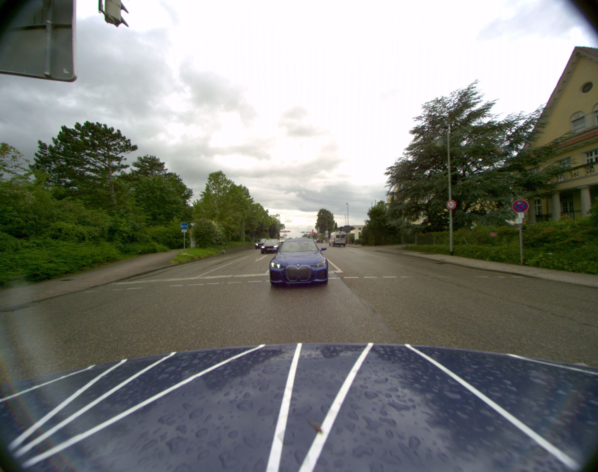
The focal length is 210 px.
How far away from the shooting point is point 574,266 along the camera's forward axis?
813cm

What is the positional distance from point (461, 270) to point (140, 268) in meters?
17.8

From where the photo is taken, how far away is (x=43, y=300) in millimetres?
6643

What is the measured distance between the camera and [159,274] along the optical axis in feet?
36.3

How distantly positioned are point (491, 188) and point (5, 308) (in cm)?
2563

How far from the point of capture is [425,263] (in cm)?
1238

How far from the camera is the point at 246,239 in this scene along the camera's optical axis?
1447 inches

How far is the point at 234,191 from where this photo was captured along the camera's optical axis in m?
29.7

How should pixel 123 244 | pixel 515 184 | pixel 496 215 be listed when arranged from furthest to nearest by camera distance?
pixel 123 244, pixel 515 184, pixel 496 215

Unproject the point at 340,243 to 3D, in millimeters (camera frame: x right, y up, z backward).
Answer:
(6365, -858, -33452)

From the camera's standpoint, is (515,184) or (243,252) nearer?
(515,184)

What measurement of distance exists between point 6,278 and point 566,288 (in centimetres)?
1933

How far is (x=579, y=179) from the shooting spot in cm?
1615

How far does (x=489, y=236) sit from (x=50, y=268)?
22.7m

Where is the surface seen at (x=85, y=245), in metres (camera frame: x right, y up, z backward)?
(-13.54, -0.43, -13.27)

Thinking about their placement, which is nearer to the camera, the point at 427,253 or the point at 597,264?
the point at 597,264

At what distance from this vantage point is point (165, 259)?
57.4 feet

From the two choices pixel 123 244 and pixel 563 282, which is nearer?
pixel 563 282

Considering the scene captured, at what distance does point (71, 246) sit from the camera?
1095 centimetres

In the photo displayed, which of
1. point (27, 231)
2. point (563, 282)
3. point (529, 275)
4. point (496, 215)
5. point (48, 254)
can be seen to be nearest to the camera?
point (563, 282)

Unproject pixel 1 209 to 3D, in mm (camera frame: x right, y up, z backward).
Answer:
(-12674, 1211, -8916)

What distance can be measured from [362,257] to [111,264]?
18.8 m

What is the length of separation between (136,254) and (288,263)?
74.0 feet
